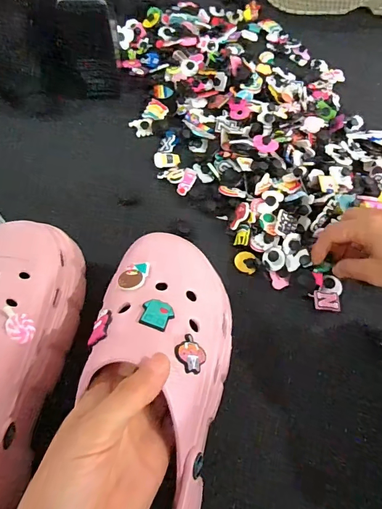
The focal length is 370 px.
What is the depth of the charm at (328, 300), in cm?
36.6
